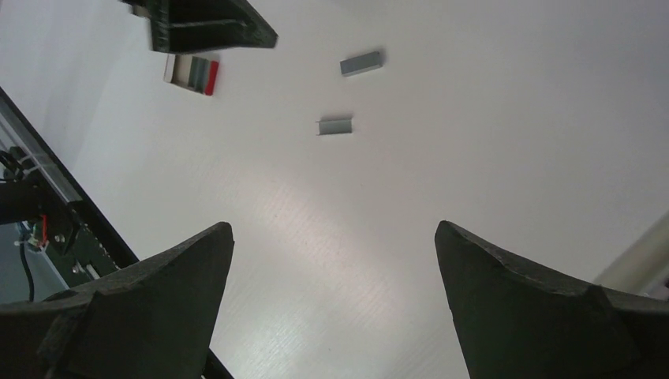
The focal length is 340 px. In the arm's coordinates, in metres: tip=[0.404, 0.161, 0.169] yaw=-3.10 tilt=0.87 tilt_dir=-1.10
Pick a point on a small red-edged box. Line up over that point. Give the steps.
Small red-edged box: at (191, 70)
Where the gripper would land: (416, 189)
Gap right in the picture ≈ -0.250 m
Gap up in the picture ≈ 0.120 m
Picture right, in the arm's axes = (cos(yaw), sin(yaw)) = (cos(-3.10), sin(-3.10)) = (-0.999, -0.042)
Picture up, in the arm's axes = (-sin(yaw), cos(yaw)) = (0.042, -0.999)
Move = gap right · picture right + gap up · picture up = -0.250 · (-0.999, -0.042) + 0.120 · (0.042, -0.999) = (0.255, -0.109) m
Target = tip + move = (0.404, 0.161) + (0.255, -0.109) = (0.659, 0.052) m
Length of the move = √(0.255² + (-0.109)²) = 0.277 m
Already lined up (within 0.02 m)? 0.277 ≥ 0.02, so no
